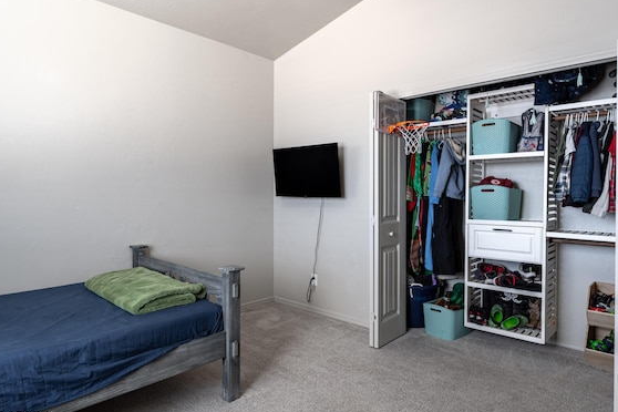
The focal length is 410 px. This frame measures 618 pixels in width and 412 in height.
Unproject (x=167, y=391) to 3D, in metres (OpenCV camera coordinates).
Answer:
(-0.87, 1.15, 2.58)

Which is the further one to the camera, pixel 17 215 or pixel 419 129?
pixel 419 129

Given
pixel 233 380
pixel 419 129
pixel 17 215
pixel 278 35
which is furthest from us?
pixel 278 35

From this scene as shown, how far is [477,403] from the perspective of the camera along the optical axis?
2.34 metres

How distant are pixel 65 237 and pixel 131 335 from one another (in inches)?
55.8

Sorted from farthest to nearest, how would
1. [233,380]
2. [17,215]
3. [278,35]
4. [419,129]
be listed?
[278,35]
[419,129]
[17,215]
[233,380]

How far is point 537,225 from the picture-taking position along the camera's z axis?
2.90 m

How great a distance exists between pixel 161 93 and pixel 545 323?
3588 millimetres

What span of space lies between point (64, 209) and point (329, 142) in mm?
2316

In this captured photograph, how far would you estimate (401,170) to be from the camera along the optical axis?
349cm

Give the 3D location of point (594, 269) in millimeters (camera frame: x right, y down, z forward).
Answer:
(2171, 485, 3019)

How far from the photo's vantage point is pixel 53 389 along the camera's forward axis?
184 centimetres

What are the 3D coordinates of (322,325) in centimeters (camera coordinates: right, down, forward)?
(13, 111, 382)

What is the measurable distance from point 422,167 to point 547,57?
128 centimetres

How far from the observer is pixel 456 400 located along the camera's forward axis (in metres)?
2.39

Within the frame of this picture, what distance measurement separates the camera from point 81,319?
2.24 m

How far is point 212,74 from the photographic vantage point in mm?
3974

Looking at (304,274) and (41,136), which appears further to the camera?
(304,274)

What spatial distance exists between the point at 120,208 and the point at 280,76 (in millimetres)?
2182

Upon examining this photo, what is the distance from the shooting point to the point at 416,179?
3.58 metres

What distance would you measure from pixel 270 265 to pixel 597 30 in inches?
139

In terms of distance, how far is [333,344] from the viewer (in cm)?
331

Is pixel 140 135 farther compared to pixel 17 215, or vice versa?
pixel 140 135
